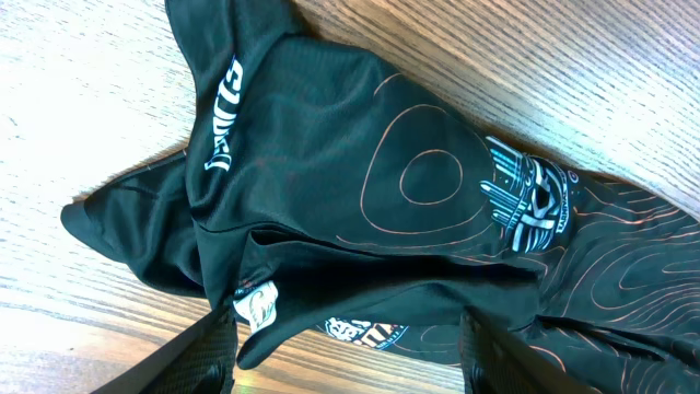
Operator: How far is the spot at pixel [290, 154] from me, looking through this camera, in cm?
Robot: 14.4 centimetres.
Operator: What is the depth value of the spot at pixel [488, 375], in cm?
Robot: 7.8 centimetres.
Operator: What depth would a depth sensor at the camera report for the spot at pixel [582, 37], in cm?
Robot: 14.9 centimetres.
Operator: What distance is the spot at pixel [513, 111] from the camera at, in cm?
Robot: 16.6 centimetres.
